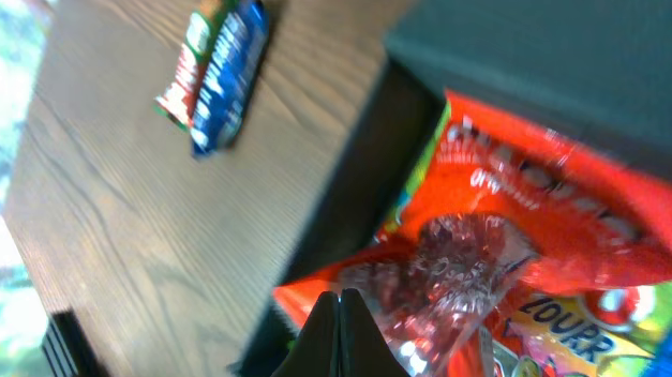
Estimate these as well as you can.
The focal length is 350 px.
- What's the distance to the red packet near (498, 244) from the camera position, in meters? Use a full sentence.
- The range from the camera to the red packet near (498, 244) is 0.136 m.
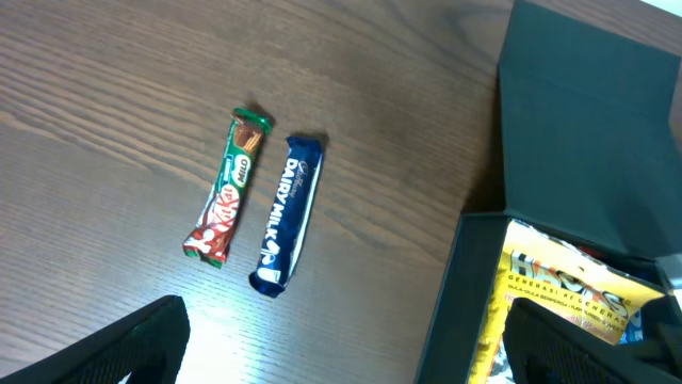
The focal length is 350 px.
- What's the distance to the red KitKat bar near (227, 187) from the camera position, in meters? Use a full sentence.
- The range from the camera to the red KitKat bar near (227, 187) is 0.299 m.
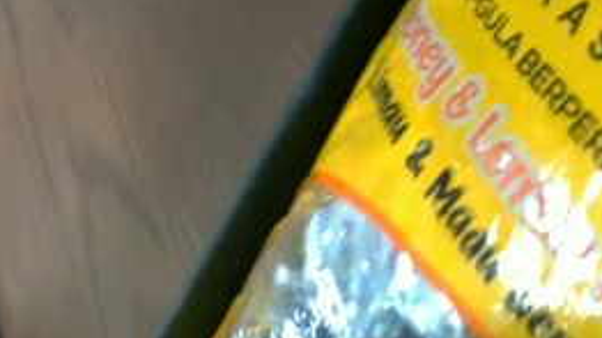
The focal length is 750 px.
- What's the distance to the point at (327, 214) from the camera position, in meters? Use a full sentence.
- The range from the camera to the point at (327, 214) is 0.101 m.
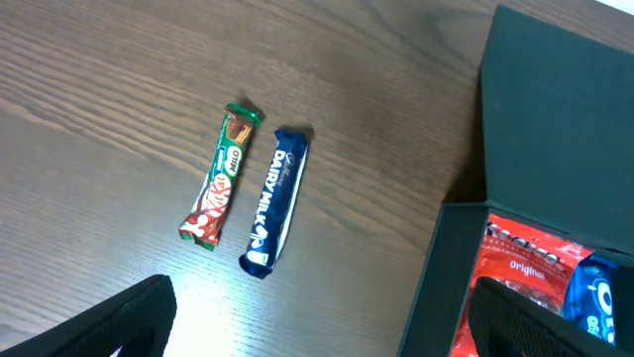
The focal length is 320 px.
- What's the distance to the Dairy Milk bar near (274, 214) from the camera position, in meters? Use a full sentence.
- The range from the camera to the Dairy Milk bar near (274, 214) is 0.306 m.
